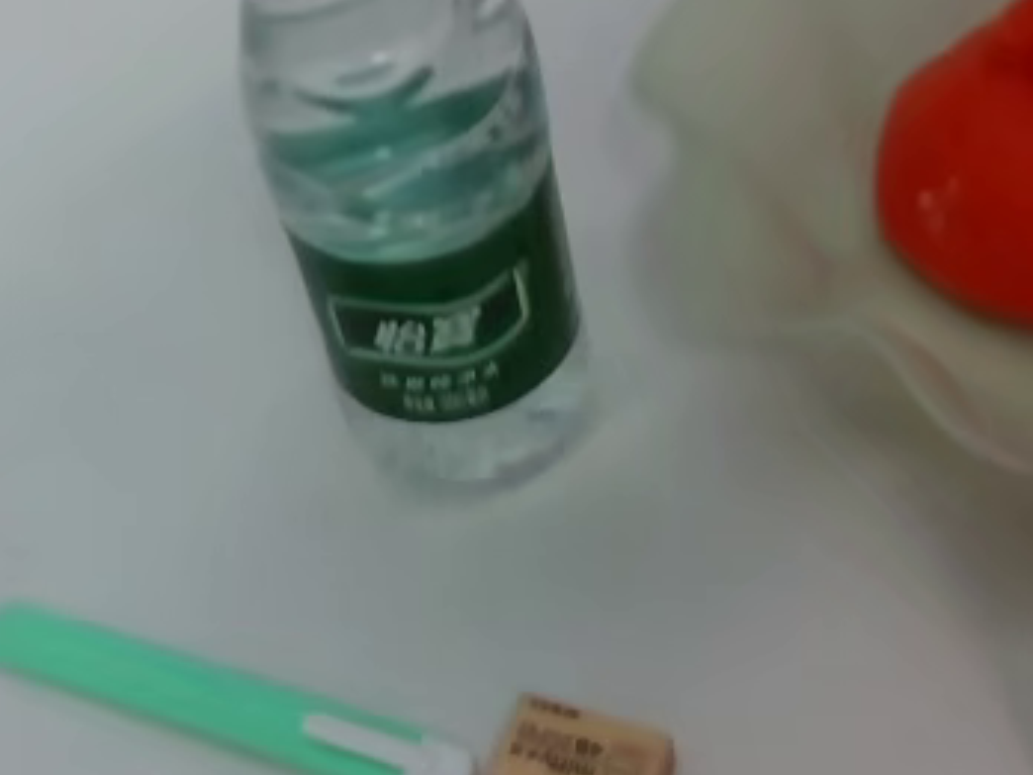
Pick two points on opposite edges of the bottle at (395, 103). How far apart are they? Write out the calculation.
Physical size ~ 5.8 cm
Edge pixels: (249, 135), (539, 73)
Size in pixels = sqrt((539 - 249)**2 + (135 - 73)**2) = 297 px
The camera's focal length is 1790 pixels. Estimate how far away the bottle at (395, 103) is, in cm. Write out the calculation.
Depth = focal length * physical size / size in pixels = 1790 * 5.8 / 297 = 35.0 cm
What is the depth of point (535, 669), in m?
0.388
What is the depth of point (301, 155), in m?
0.352
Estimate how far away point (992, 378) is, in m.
0.401
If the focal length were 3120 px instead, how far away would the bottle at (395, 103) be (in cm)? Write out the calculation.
Depth = focal length * physical size / size in pixels = 3120 * 5.8 / 297 = 60.9 cm
